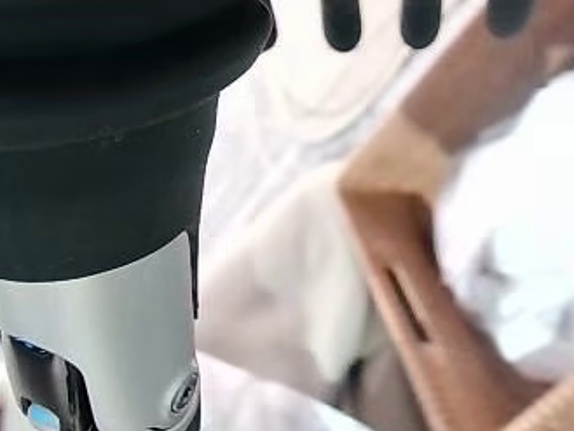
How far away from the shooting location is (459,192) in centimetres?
40.8

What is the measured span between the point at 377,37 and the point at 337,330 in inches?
22.45

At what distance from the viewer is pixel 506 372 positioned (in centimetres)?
40.0

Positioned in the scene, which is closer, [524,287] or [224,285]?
[524,287]

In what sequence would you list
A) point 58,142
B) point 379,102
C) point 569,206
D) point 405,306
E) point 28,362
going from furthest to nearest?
point 379,102 → point 405,306 → point 569,206 → point 28,362 → point 58,142

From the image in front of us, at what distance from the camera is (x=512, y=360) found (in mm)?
366

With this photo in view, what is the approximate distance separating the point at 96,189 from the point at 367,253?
1.257 ft

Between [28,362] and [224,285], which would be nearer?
[28,362]

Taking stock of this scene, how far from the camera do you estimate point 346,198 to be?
18.87 inches

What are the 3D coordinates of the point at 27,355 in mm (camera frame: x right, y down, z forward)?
(-34, 18, 78)

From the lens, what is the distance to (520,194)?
34.2 cm

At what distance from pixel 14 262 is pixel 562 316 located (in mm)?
342

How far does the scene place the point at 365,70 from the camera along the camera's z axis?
33.96 inches

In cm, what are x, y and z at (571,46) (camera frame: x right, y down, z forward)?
(23.3, -13.8, 42.3)

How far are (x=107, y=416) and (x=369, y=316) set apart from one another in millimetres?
367

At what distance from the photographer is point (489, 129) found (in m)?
0.443

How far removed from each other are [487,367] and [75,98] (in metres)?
0.406

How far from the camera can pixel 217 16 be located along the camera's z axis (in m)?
0.062

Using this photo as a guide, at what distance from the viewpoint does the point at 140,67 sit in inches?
2.22

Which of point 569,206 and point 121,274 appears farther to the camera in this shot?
point 569,206

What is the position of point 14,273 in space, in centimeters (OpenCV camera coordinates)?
(-3.2, 0.7, 6.9)

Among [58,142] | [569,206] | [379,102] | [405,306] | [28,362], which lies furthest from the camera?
[379,102]

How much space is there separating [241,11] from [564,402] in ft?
0.937
